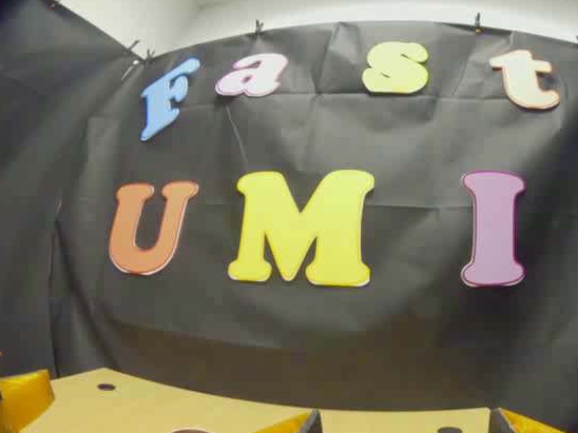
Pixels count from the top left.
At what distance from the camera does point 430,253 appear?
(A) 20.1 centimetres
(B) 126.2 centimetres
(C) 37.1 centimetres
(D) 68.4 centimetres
D
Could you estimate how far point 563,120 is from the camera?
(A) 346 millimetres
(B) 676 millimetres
B
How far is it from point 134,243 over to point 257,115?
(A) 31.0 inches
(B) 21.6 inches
B
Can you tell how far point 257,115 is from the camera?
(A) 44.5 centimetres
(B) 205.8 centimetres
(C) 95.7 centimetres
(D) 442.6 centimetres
C
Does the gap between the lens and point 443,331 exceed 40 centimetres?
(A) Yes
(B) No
A
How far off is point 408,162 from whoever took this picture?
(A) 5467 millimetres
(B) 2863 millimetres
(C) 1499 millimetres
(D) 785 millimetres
D
